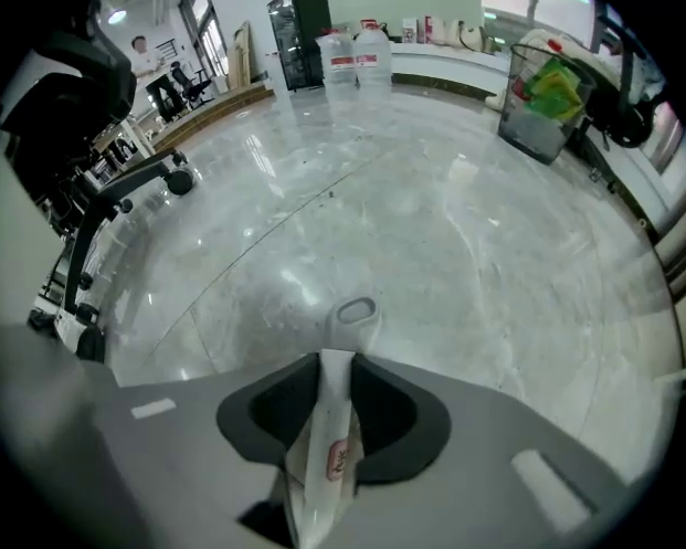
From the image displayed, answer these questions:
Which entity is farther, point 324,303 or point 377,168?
point 377,168

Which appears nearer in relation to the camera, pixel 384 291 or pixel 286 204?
pixel 384 291

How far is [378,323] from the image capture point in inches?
4.72

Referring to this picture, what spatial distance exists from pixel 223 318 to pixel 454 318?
197mm

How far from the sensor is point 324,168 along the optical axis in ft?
0.741

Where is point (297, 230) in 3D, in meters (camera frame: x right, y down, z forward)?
(-0.048, -0.047, 0.170)

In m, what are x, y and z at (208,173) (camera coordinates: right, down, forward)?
(-0.334, -0.251, 0.306)

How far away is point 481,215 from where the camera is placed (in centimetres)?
15.9

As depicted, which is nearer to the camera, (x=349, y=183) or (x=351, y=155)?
(x=349, y=183)

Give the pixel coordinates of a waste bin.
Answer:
(540, 94)

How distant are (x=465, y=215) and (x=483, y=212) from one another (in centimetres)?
3.1

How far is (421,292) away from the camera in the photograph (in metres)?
0.127

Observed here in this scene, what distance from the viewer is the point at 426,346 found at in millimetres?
108

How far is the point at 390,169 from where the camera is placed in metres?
0.210

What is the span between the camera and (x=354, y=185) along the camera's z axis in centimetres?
19.8

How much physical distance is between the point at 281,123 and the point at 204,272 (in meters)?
0.582

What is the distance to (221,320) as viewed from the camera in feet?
0.427

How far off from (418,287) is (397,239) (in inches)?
2.01
